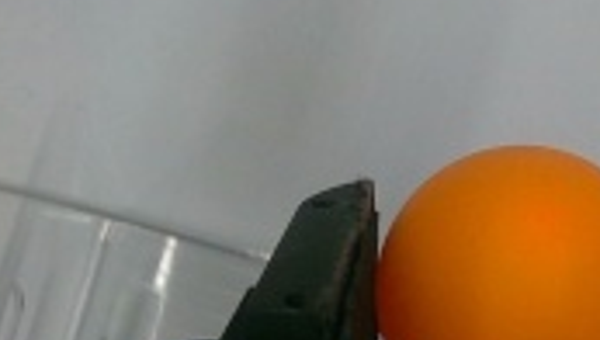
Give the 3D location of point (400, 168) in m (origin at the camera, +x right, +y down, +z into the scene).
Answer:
(0.040, -0.001, 0.297)

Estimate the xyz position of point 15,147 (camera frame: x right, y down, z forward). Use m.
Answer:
(-0.119, -0.009, 0.355)

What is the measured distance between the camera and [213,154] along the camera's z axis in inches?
12.76

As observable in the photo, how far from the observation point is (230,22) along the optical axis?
33.0 cm

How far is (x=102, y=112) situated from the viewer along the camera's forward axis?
34.4 cm

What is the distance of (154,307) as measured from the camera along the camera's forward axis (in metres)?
0.322

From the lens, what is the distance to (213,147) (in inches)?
12.77

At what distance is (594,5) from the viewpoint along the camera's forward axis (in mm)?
280

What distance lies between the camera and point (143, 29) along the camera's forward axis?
34.3 cm

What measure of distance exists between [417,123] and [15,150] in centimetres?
17.6

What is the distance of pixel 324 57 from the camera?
1.030 feet

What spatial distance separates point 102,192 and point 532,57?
18.7 centimetres

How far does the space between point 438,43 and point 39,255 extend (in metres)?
0.189

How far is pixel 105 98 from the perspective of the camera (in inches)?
13.54

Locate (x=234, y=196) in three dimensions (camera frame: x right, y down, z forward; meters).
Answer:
(-0.025, 0.011, 0.318)
